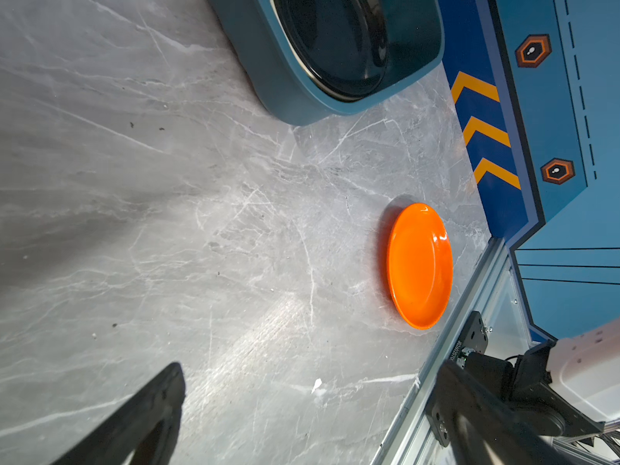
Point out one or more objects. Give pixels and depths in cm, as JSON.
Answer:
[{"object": "orange plate", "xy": [419, 265], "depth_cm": 35.7}]

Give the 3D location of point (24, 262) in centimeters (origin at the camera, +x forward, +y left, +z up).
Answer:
(13.9, 15.0, -1.5)

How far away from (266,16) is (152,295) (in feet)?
0.58

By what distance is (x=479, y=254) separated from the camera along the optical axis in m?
0.49

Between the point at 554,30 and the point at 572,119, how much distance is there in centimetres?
13.1

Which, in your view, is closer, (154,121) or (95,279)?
(95,279)

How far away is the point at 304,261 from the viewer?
0.25 metres

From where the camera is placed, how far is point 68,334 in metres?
0.15

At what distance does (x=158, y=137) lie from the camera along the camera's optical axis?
179 mm

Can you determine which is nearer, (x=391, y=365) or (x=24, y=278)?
(x=24, y=278)

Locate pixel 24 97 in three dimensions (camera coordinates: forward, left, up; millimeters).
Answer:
(142, 155, 69)

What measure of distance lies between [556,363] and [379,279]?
0.20 meters

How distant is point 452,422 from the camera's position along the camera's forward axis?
0.289 ft

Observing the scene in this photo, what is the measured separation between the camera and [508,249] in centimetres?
58.3

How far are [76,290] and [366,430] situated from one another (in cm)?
29.1

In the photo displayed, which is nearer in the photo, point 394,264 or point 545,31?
point 394,264

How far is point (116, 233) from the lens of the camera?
163mm

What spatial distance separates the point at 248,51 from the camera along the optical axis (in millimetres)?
192
